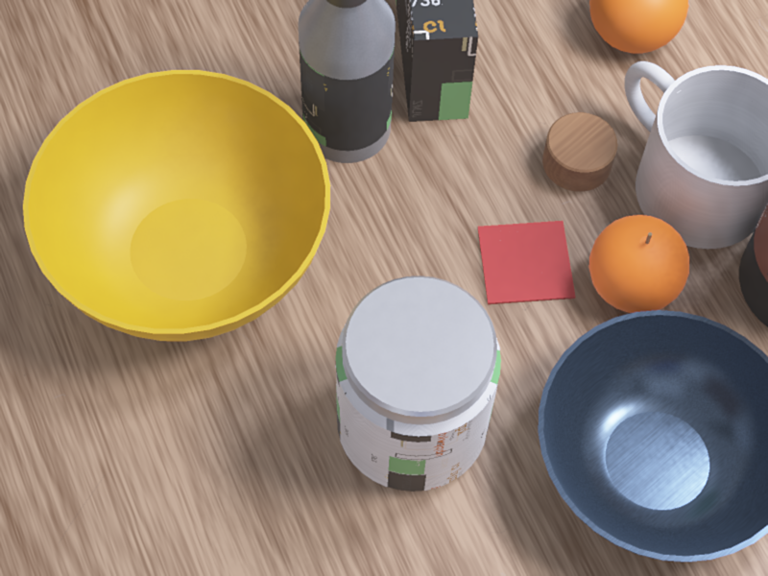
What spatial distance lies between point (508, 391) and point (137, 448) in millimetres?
222

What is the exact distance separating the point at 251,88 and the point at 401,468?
0.25 meters

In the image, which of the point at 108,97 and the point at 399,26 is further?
the point at 399,26

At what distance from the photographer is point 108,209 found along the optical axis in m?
0.93

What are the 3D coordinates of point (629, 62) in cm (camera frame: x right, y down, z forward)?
(16.6, -15.2, 100.9)

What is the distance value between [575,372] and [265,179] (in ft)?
0.76

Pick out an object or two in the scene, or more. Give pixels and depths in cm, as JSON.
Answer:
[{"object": "bowl", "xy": [661, 435], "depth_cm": 88.2}]

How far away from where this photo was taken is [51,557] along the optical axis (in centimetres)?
84.5

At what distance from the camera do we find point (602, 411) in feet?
2.90

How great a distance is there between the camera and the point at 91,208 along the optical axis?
927mm

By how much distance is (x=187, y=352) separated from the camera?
905 millimetres

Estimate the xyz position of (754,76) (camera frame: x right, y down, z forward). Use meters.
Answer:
(0.226, -0.129, 0.912)

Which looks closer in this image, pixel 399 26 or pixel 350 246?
pixel 350 246

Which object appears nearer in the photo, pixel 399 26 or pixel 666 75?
pixel 666 75

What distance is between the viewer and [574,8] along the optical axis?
1.03 metres

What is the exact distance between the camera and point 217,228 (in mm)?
939

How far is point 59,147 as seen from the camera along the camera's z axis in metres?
0.90

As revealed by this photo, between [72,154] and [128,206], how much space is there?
5.2 cm
